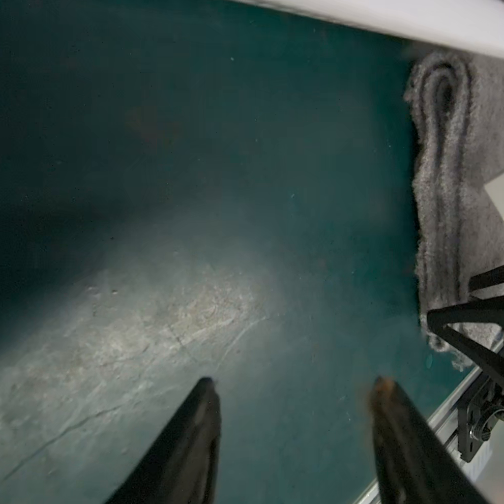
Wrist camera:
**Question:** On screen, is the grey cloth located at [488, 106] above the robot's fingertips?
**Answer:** yes

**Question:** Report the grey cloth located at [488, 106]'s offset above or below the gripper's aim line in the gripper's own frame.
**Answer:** up 3.8 centimetres

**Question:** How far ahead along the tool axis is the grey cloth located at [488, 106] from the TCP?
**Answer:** approximately 19.4 centimetres

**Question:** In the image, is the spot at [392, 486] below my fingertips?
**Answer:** yes

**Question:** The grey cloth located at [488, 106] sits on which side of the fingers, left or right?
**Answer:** right

